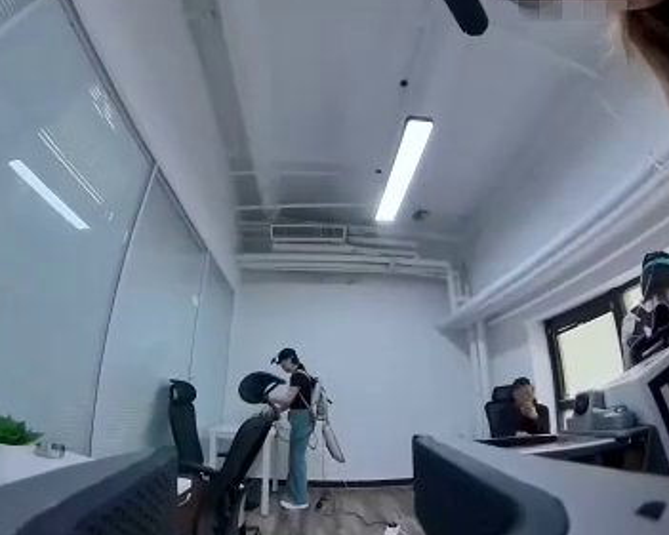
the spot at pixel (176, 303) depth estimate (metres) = 1.87
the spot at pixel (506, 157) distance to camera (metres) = 2.80
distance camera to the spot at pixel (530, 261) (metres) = 2.18
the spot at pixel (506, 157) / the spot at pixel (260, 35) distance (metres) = 2.58
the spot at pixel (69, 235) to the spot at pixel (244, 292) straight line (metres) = 2.85
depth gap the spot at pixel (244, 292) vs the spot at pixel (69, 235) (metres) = 2.80
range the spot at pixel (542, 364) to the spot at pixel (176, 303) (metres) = 3.46
